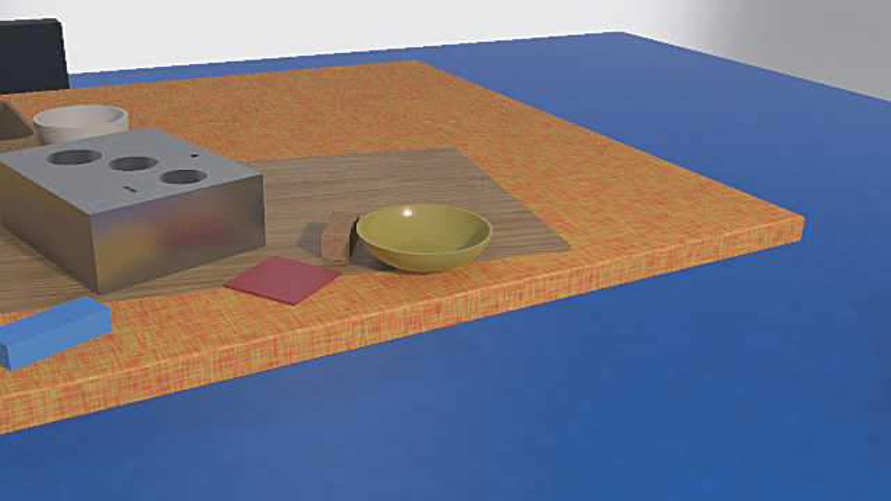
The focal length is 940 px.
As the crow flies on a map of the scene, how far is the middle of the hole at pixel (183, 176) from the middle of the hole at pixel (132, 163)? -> 6.4 centimetres
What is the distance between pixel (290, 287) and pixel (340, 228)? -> 8.9 centimetres
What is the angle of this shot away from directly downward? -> 67°
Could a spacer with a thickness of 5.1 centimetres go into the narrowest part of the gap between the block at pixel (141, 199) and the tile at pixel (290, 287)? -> No
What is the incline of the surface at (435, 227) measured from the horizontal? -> 43°
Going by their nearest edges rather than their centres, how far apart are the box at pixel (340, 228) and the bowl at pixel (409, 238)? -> 0.6 centimetres
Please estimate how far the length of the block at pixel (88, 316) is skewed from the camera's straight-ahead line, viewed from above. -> 37°
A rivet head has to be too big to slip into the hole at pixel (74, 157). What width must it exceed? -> 4.9 centimetres
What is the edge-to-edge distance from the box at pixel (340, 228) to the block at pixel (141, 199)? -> 5.7 centimetres
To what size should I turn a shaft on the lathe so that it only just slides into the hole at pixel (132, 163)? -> 4.4 centimetres
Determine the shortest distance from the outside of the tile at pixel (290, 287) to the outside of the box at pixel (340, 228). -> 1.8 centimetres
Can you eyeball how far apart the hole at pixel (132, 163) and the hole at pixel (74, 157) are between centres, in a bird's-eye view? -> 6.0 centimetres
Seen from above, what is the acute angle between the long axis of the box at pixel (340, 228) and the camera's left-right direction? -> 86°
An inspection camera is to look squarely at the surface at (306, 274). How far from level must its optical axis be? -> 90°
